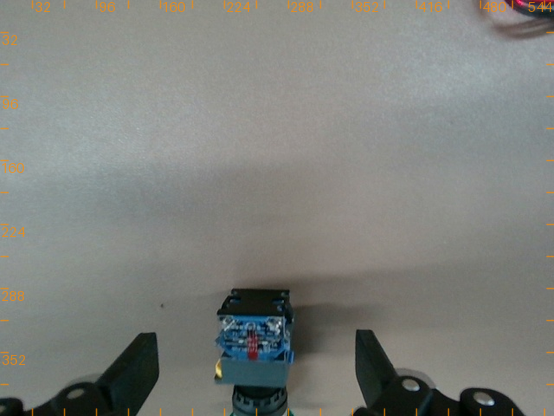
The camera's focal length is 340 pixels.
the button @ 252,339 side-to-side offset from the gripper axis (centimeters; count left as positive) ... 0.2
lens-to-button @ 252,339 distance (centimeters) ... 16.0
